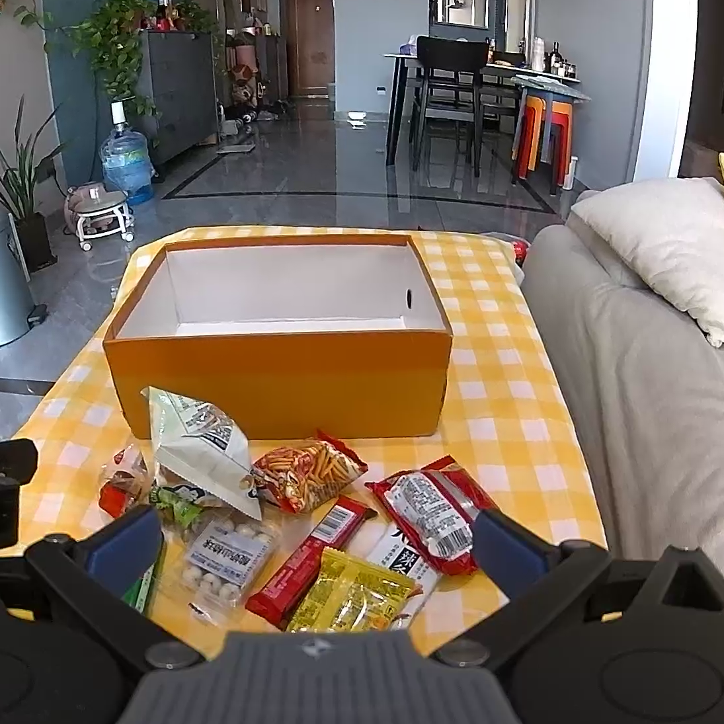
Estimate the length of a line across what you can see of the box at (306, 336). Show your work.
Physical span ≈ 28.8 cm
Edge pixels: (103, 340), (451, 334)
Span in the image = √((451 − 103)² + (340 − 334)²) = 348 px
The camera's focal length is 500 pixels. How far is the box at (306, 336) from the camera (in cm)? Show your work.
Distance from the camera = focal length × physical span / span in the image = 500 × 28.8 / 348 = 41.4 cm
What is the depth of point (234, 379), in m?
0.412
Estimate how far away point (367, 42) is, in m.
3.871
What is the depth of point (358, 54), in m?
3.972
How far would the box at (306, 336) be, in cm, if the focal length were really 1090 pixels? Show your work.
Distance from the camera = focal length × physical span / span in the image = 1090 × 28.8 / 348 = 90.2 cm
